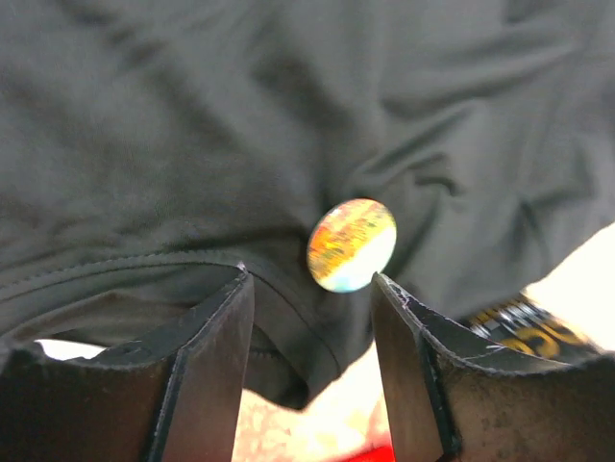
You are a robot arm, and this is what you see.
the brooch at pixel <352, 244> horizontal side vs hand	Right
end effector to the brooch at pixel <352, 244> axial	1.7 cm
